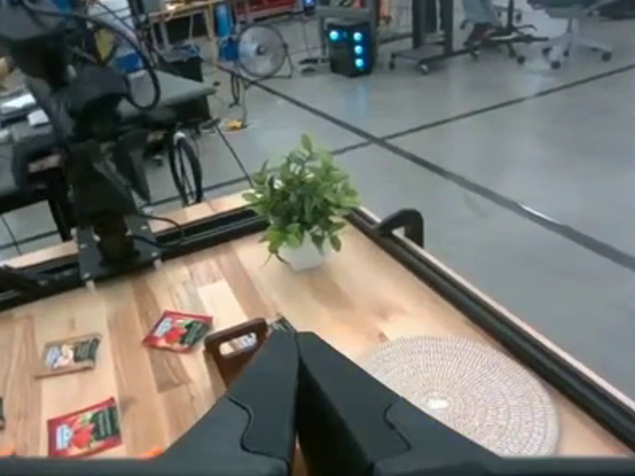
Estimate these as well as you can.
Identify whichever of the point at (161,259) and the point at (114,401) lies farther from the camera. point at (161,259)
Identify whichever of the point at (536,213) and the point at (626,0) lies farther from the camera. point at (626,0)
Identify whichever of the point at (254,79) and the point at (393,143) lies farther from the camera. point at (254,79)
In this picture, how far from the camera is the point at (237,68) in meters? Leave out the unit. 5.13
